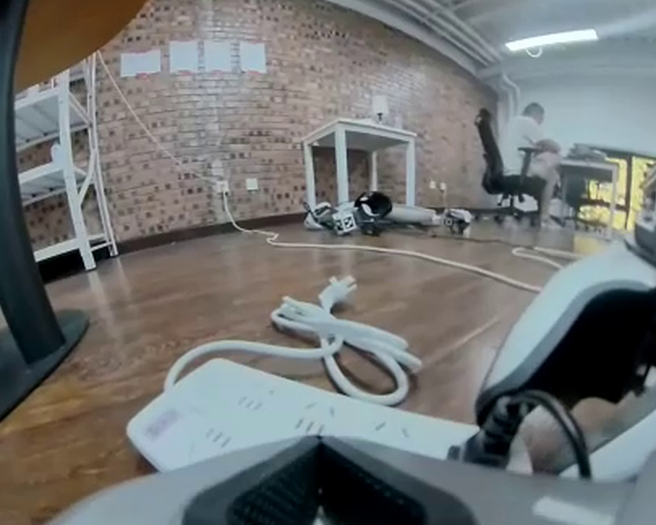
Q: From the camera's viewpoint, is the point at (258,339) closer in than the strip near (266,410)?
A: No.
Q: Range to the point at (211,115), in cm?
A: 157.9 centimetres.
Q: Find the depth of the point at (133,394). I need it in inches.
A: 6.0 inches.
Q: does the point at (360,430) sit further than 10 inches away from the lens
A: No.
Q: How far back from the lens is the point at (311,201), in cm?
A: 203.7 centimetres.
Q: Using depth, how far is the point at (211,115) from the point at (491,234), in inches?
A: 75.2 inches.
